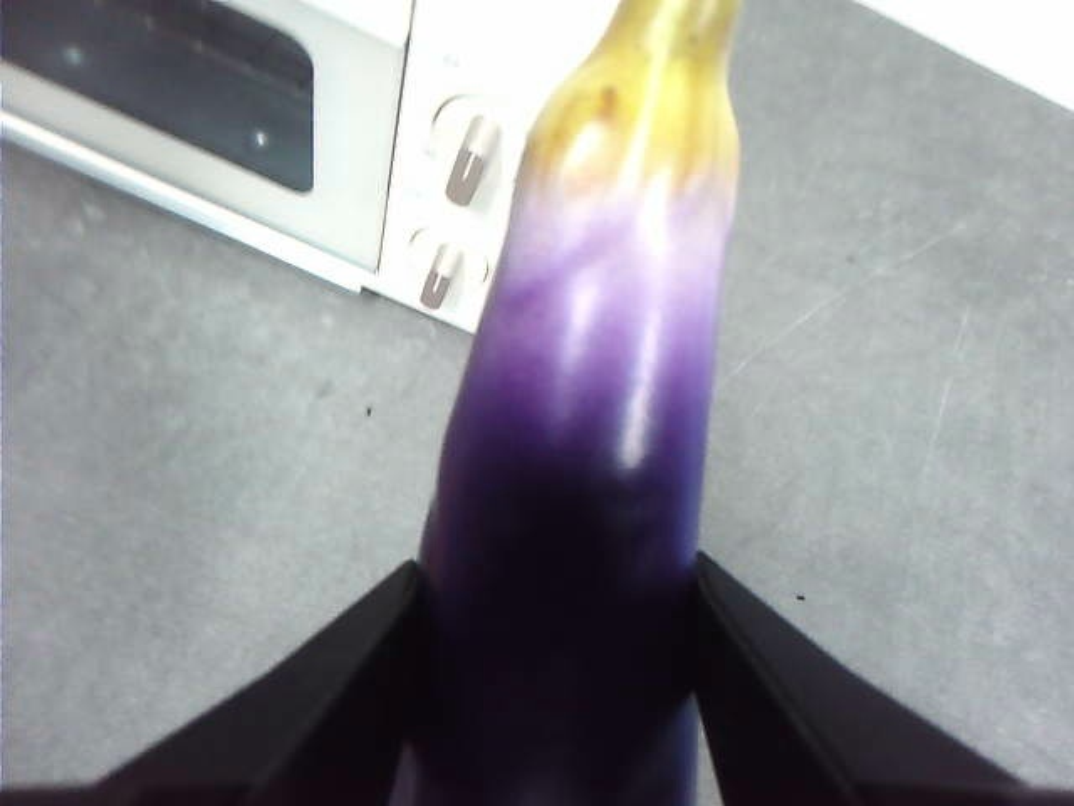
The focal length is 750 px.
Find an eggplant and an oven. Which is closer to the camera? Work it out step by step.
Eggplant: at (591, 378), depth ~ 9.5 cm
Oven: at (361, 141), depth ~ 30.1 cm
Comparison: 9.5 < 30.1
Closer to the camera: eggplant
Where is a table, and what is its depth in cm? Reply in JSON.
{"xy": [170, 437], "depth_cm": 35.4}
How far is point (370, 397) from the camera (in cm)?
39.1
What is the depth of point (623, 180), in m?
0.10
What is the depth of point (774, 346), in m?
0.48
